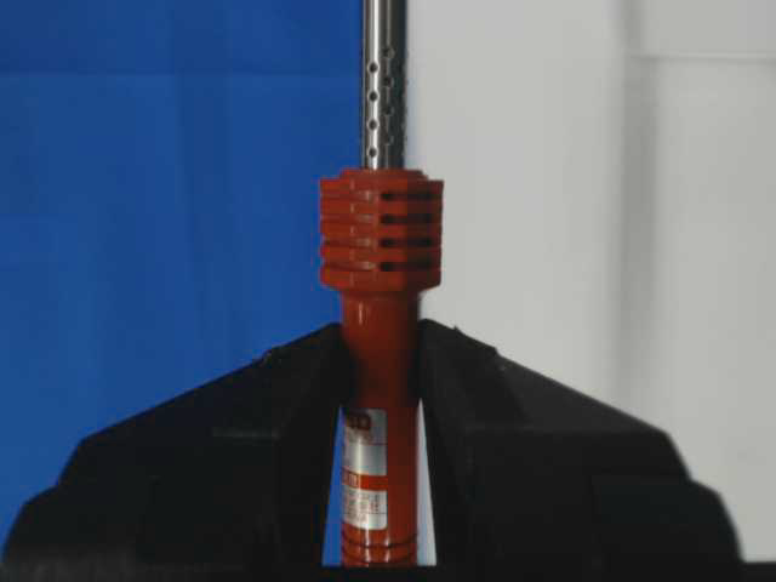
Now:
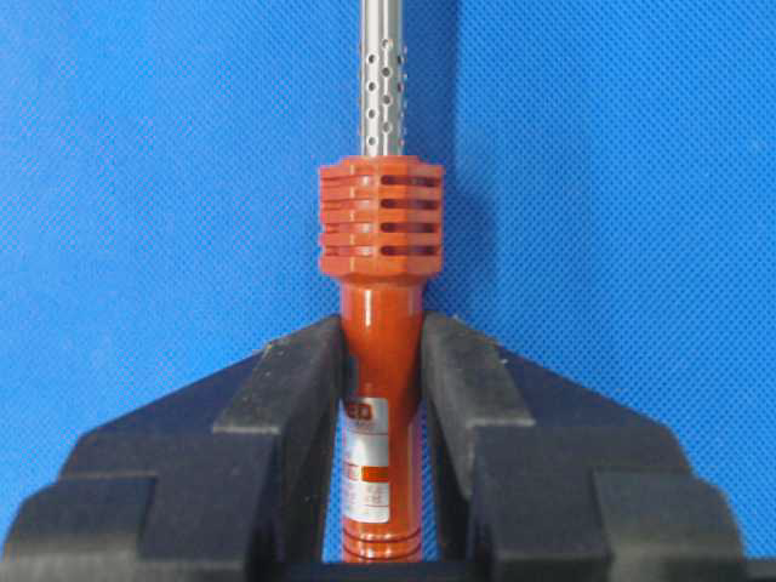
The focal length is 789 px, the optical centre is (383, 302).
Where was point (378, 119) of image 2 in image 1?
moved
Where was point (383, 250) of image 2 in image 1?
moved
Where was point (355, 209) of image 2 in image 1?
moved
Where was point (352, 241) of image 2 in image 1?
moved
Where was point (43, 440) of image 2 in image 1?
out of view
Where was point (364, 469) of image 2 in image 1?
moved
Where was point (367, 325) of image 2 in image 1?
moved
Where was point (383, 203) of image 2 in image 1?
moved
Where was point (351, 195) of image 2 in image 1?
moved
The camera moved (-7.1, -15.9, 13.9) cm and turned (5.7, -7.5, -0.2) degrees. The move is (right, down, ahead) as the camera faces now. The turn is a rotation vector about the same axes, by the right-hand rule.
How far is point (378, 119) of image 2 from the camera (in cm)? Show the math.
In image 1: it moved, so can't triangulate
Depth ~ 15.3 cm
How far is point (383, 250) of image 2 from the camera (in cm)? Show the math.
In image 1: it moved, so can't triangulate
Depth ~ 14.8 cm
